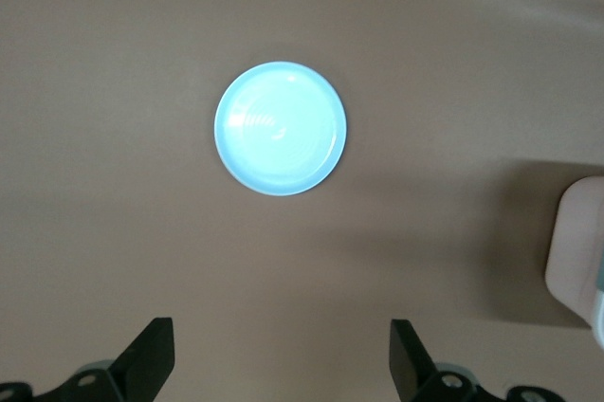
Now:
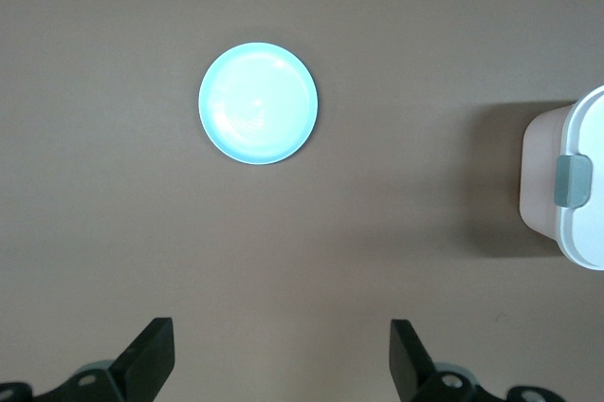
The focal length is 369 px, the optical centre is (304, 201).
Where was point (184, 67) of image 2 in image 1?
[204, 78]
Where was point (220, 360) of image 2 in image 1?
[203, 395]
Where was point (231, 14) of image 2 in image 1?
[263, 27]
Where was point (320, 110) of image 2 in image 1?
[347, 144]
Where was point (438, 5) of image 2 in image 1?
[489, 46]
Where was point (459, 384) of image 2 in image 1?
on the gripper
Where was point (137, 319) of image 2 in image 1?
[119, 341]
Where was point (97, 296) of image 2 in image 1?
[78, 311]
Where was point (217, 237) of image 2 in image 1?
[217, 265]
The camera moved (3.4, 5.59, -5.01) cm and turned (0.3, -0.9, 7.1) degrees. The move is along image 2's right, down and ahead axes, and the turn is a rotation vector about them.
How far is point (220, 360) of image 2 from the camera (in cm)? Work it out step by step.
Match in image 1: (203, 395)
Lens distortion: small
Without the rotation = (203, 395) rotated by (-0.3, 0.9, -7.1) degrees = (234, 407)
Shift in y = 407 - 360 = 47 px
Pixels from centre = 407 - 201 = 206 px
Depth = (focal length · move down - pixels from centre · move ahead) / shift = (369 · 5.59 - 206 · (-5.01)) / 47 = (2062.71 - (-1032.06)) / 47 = 3094.77 / 47 = 65.8 cm
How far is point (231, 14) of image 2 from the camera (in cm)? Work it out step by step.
Match in image 1: (263, 27)
Lens distortion: small
Without the rotation = (263, 27) rotated by (-0.3, 0.9, -7.1) degrees = (248, 36)
Shift in y = 36 - 14 = 22 px
Pixels from centre = 36 - 201 = -165 px
Depth = (focal length · move down - pixels from centre · move ahead) / shift = (369 · 5.59 - (-165) · (-5.01)) / 22 = (2062.71 - 826.65) / 22 = 1236.06 / 22 = 56.2 cm
